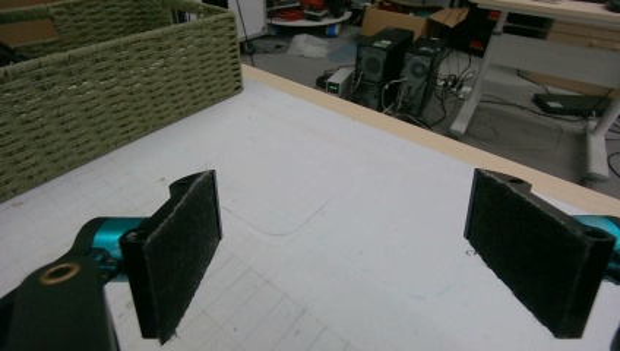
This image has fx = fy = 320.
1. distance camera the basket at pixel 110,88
Roughly 35.4 centimetres
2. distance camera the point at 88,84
Roughly 33.4 centimetres
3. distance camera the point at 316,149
Roughly 39.6 centimetres
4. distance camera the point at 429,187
Roughly 34.6 centimetres
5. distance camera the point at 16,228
Roughly 29.3 centimetres
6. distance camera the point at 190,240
Roughly 8.1 centimetres
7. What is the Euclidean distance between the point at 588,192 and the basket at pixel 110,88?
Roughly 55.6 centimetres
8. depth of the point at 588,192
Roughly 36.2 centimetres
